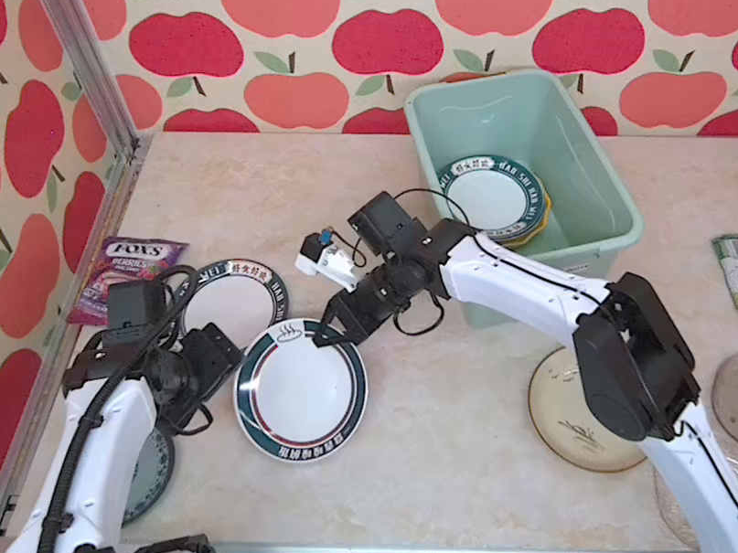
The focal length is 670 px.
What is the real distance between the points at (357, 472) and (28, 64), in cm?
74.7
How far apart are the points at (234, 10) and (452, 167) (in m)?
0.438
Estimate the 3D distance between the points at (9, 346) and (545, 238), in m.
0.804
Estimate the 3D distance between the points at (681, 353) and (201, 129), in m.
0.938
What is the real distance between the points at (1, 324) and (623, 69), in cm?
103.5
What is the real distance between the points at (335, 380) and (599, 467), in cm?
35.1
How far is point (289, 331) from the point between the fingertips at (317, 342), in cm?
4.1
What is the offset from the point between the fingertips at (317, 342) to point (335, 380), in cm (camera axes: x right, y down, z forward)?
2.6, 4.5, -2.3
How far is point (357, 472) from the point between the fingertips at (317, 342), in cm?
17.2
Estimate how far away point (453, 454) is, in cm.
87.5
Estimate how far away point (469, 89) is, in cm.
104.9
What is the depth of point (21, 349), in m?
0.948
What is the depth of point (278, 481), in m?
0.857
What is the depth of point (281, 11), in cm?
107.5
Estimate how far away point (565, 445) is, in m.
0.866
